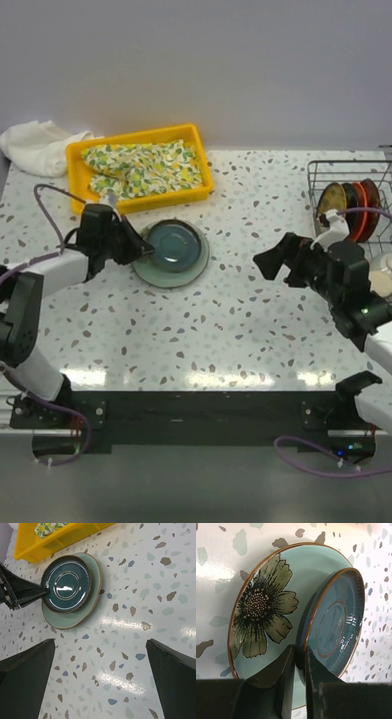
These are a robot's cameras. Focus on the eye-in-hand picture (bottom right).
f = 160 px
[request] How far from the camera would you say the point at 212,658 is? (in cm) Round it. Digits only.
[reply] 15
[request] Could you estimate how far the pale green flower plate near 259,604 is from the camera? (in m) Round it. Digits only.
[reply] 0.16
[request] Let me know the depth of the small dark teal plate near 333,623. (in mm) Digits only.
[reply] 192
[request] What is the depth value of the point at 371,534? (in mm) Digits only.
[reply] 255
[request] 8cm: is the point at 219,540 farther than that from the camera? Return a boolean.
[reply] true
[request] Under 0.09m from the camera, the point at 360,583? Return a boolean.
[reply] false
